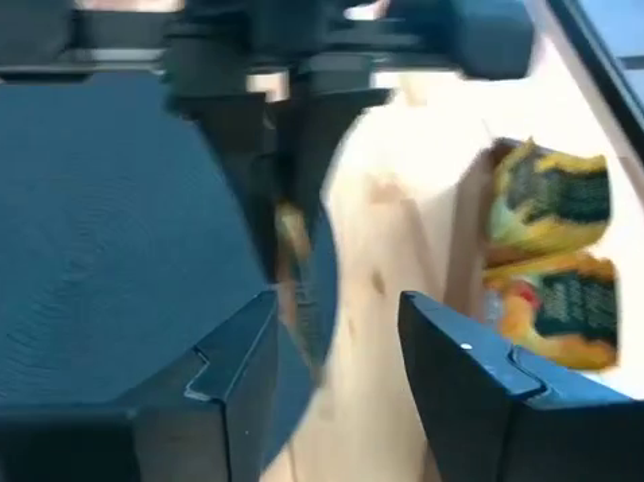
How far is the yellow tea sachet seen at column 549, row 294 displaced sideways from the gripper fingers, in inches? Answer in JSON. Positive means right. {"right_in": 5.6}
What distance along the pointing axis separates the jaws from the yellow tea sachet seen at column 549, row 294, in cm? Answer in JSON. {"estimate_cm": 14.9}
